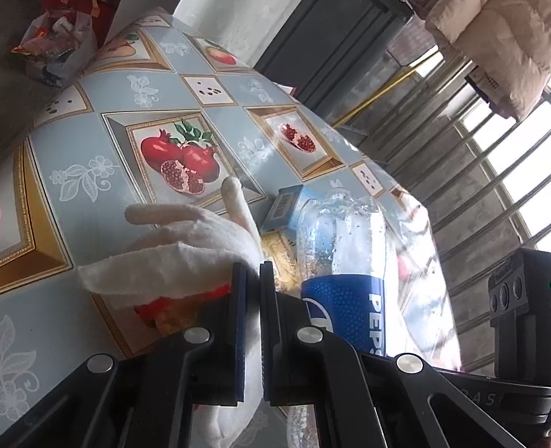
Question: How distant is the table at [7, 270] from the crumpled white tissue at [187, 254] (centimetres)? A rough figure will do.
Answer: 12 cm.

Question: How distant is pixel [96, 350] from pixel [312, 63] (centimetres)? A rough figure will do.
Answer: 101 cm.

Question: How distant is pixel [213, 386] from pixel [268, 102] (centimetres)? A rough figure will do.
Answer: 45 cm.

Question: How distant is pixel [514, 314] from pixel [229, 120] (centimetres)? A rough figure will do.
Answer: 36 cm.

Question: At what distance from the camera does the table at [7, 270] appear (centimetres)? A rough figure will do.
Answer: 14 cm.

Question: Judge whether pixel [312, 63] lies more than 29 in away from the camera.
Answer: Yes.

